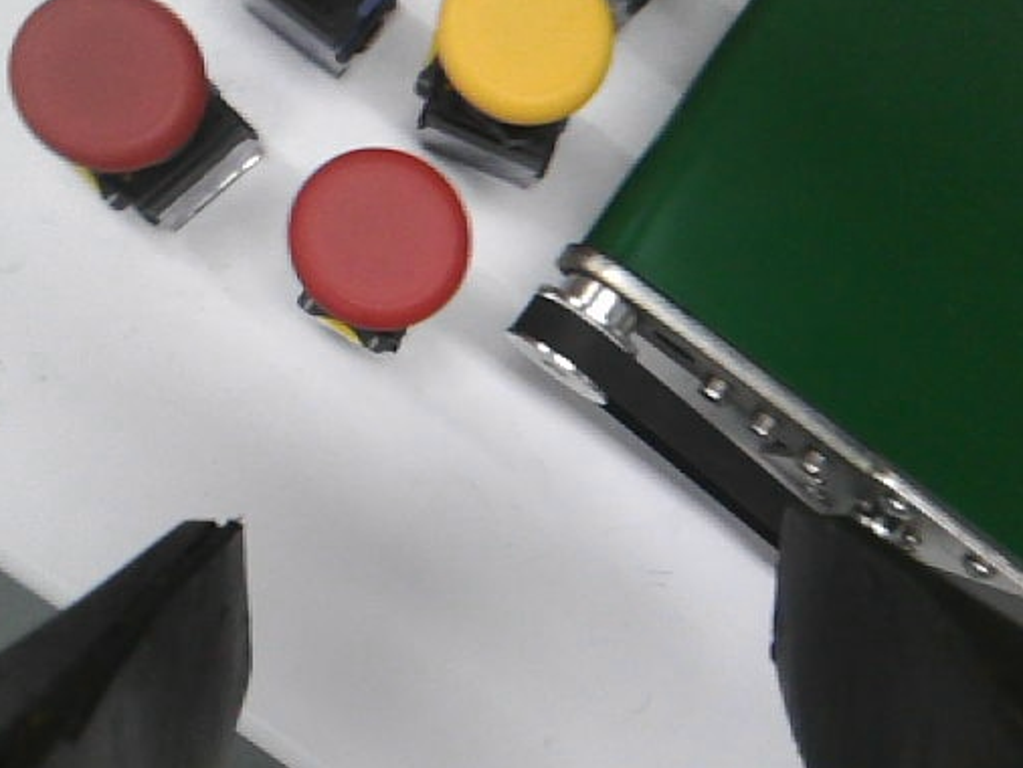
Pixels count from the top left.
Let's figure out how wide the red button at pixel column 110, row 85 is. 1.5 inches
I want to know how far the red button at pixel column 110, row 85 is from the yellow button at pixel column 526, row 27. 3.4 inches
